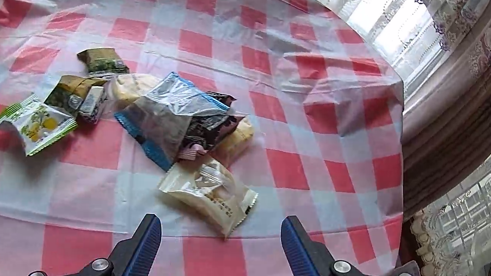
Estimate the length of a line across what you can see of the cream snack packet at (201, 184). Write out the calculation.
Actual size ~ 8.2 cm
Edges: (174, 165), (246, 217)
Size in the image = sqrt((246 - 174)**2 + (217 - 165)**2) = 89 px
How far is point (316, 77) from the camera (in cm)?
39.8
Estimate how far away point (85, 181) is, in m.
0.174
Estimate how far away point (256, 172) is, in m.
0.262
